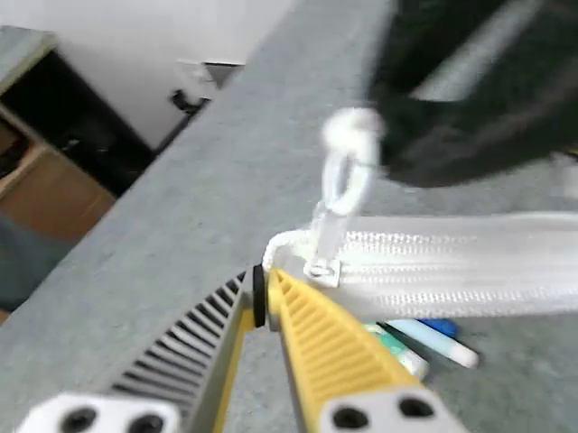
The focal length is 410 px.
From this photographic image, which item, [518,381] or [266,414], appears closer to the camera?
[518,381]

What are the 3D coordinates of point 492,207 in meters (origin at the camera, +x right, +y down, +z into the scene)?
(0.160, -0.003, 0.308)

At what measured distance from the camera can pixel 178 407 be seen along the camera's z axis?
0.077 metres

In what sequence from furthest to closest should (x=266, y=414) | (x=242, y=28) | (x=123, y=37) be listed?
(x=123, y=37)
(x=242, y=28)
(x=266, y=414)

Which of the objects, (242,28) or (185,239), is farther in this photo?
(242,28)

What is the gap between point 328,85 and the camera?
1.582 ft

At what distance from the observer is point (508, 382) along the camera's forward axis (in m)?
0.242

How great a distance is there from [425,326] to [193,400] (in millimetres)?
229

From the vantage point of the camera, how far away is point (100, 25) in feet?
4.717

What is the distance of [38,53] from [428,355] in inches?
55.40

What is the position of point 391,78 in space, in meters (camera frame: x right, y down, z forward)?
(0.034, -0.040, 0.123)

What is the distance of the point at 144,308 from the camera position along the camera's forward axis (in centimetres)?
40.2

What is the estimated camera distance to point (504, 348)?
0.831 feet

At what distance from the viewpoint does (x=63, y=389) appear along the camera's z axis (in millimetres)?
388

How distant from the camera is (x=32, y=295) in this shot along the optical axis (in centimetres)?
49.6

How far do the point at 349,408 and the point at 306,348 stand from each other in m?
0.024

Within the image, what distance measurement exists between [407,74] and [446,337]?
20.1 cm

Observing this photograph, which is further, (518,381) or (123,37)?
(123,37)

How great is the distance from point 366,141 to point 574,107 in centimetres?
4.9

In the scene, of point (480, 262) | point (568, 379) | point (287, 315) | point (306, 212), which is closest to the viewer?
point (287, 315)

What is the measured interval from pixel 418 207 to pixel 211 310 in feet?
0.867

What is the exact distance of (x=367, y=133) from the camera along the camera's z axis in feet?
0.383

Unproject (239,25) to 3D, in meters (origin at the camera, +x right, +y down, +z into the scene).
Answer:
(-0.112, -0.528, 1.162)
